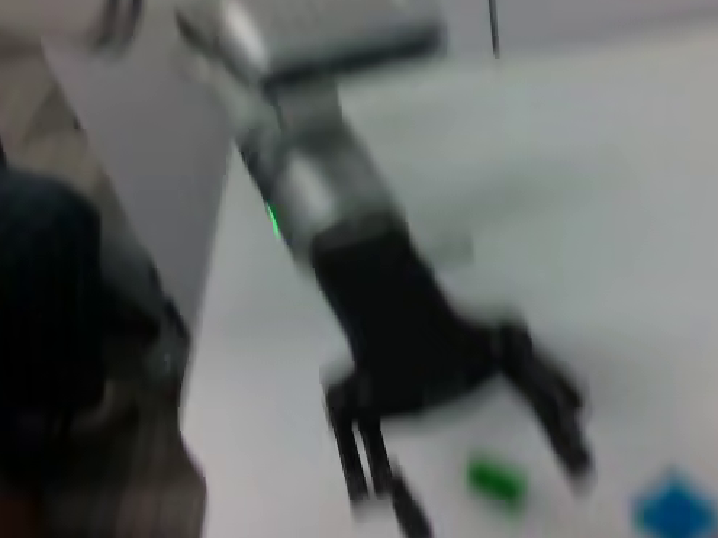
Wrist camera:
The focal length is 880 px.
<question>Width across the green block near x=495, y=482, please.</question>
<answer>about 1.9 centimeters</answer>
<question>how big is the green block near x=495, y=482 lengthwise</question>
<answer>about 3.2 centimeters</answer>
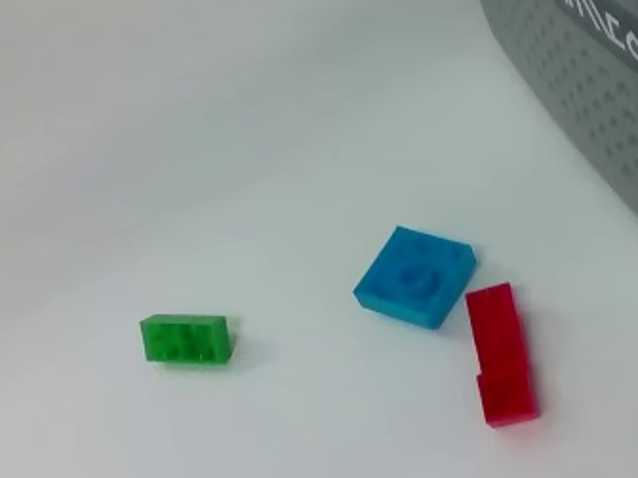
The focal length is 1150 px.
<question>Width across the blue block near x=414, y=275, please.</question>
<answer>about 3.4 centimeters</answer>
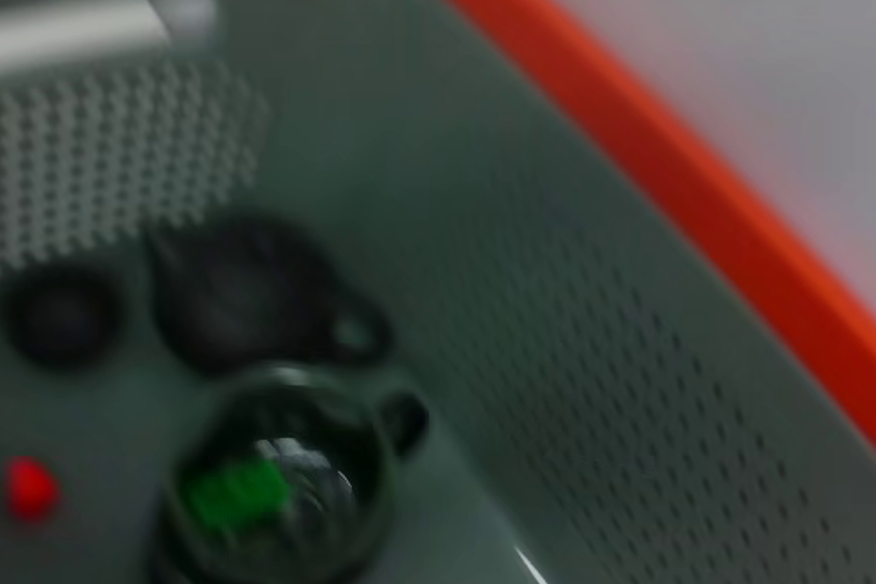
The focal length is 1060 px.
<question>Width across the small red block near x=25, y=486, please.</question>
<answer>about 1.9 centimeters</answer>
